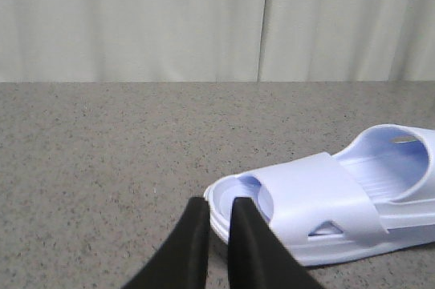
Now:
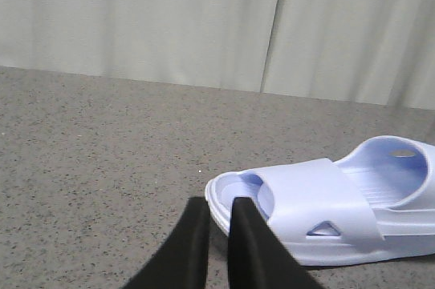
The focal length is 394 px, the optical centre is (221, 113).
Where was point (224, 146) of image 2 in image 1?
[222, 144]
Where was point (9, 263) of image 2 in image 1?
out of view
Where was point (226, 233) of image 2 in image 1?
[226, 241]
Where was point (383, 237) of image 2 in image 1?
[386, 230]
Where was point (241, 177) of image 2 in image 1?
[239, 180]
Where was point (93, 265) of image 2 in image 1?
[94, 285]
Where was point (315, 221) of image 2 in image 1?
[316, 221]
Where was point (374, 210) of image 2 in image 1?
[376, 205]
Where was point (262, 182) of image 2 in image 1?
[260, 185]
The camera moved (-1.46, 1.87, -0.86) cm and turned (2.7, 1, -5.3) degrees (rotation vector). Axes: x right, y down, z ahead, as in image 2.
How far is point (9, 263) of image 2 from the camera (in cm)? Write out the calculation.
Match in image 1: out of view, so can't triangulate
Estimated depth ≈ 26.6 cm
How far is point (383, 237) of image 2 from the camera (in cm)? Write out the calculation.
Match in image 1: (386, 230)
Lens distortion: small
Without the rotation = (386, 230) rotated by (-2.7, -1, 5.3) degrees = (368, 264)
Disparity in y = 264 - 237 = 27 px
Pixels from centre = 264 - 113 = 151 px
Depth = (focal length * move down - pixels from centre * move ahead) / disparity = (394 * 1.87 - 151 * (-0.86)) / 27 = (736.78 - (-129.86)) / 27 = 866.64 / 27 = 32.1 cm
